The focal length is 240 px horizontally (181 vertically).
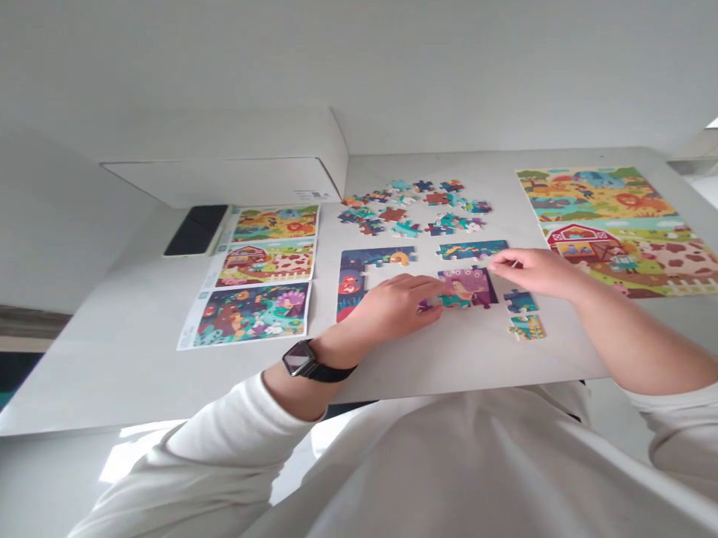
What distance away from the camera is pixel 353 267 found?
452 mm

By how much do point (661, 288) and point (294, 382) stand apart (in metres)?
0.588

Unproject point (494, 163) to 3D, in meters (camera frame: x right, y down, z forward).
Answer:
(0.336, -0.364, 0.543)

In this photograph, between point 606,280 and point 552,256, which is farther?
point 606,280

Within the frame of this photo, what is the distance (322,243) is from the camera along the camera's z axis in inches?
19.84

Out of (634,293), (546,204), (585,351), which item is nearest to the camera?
(585,351)

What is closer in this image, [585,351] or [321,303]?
[585,351]

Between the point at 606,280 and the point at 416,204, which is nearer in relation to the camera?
the point at 606,280

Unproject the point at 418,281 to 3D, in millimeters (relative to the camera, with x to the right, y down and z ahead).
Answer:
(79, 23, 314)

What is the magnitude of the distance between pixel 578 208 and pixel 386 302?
0.500 m

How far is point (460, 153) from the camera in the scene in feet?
1.924

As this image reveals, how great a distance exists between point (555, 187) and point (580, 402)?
0.615 meters

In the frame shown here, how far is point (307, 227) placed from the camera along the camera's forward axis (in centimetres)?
53.9

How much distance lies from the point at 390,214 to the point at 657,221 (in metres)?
0.574

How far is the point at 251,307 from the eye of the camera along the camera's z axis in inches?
17.84

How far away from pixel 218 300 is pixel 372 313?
307mm

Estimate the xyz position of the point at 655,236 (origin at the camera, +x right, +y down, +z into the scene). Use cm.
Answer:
(58.3, -9.4, 31.8)

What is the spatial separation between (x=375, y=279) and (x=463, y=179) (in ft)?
1.272

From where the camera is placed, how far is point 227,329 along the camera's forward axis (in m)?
0.447

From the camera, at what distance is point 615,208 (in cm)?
37.7

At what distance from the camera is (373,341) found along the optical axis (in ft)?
0.950

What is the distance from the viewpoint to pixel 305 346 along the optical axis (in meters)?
0.297

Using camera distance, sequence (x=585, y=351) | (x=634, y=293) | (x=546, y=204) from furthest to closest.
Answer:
(x=546, y=204), (x=634, y=293), (x=585, y=351)
